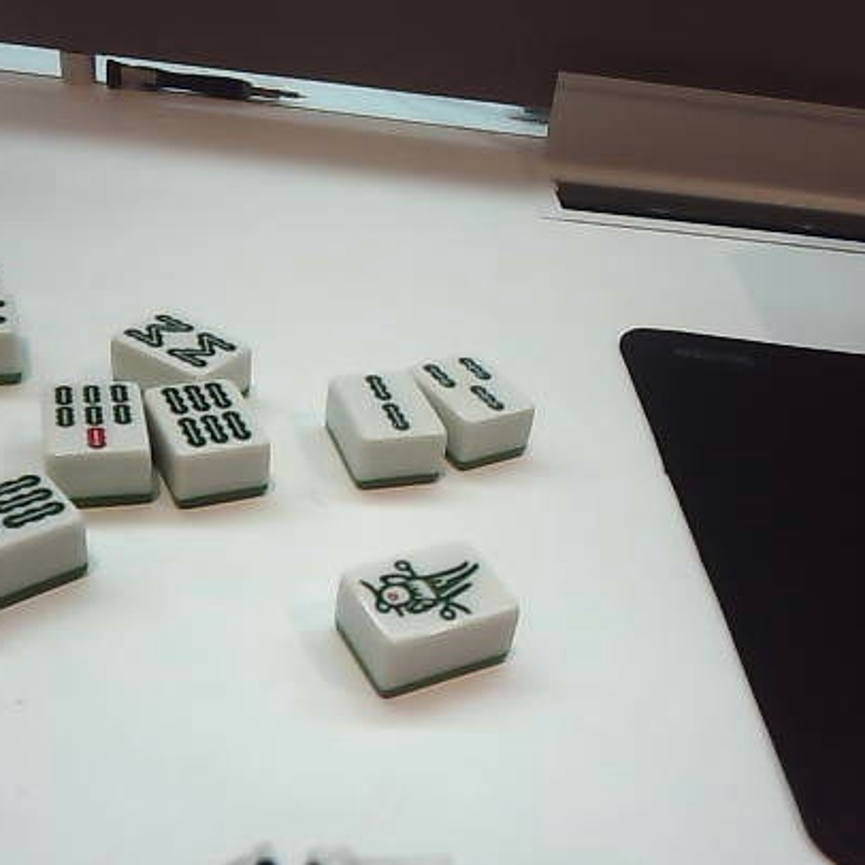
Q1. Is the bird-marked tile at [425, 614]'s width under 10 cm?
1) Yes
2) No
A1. 1

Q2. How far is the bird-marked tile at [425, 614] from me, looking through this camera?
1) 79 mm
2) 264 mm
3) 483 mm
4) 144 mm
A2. 2

